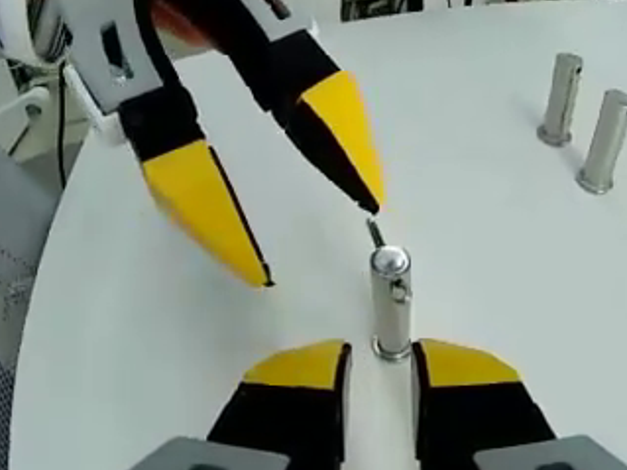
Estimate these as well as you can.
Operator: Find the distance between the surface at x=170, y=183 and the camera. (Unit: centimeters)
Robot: It's 11.4 cm away.
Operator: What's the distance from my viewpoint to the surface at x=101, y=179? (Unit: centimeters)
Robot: Looks like 30.6 cm.
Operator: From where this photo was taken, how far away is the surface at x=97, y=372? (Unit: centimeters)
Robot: Approximately 18.8 cm.
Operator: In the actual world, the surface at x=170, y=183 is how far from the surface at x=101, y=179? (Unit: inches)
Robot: Looks like 9.2 in.
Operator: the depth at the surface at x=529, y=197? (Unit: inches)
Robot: Around 8.9 in.
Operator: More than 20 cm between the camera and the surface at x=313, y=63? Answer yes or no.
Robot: no
